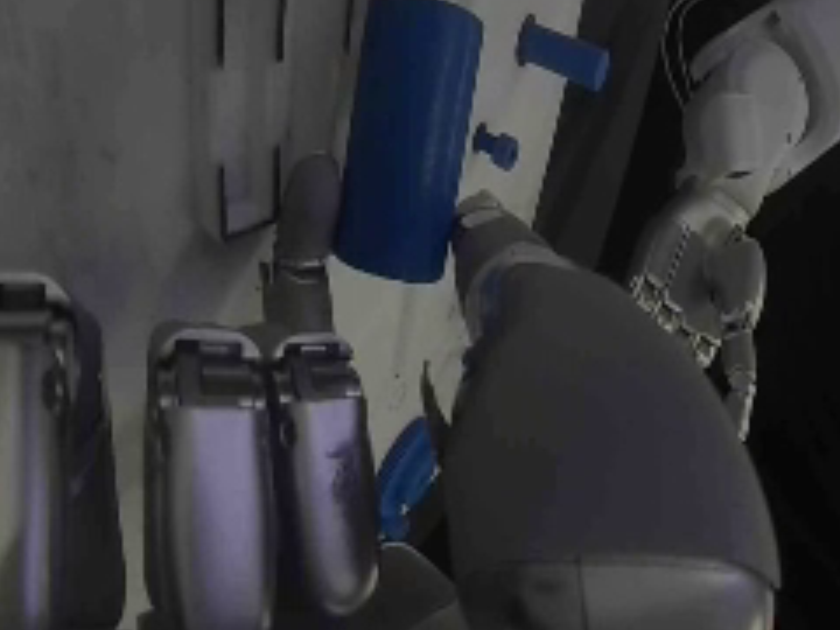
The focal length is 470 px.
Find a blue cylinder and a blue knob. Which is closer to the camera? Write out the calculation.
Blue cylinder: pixel (421, 54), depth ~ 10.8 cm
Blue knob: pixel (579, 61), depth ~ 19.5 cm
Compare the depths: 10.8 < 19.5
Closer to the camera: blue cylinder
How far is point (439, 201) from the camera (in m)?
0.118
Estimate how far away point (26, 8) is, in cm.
7.1
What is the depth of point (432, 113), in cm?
11.2
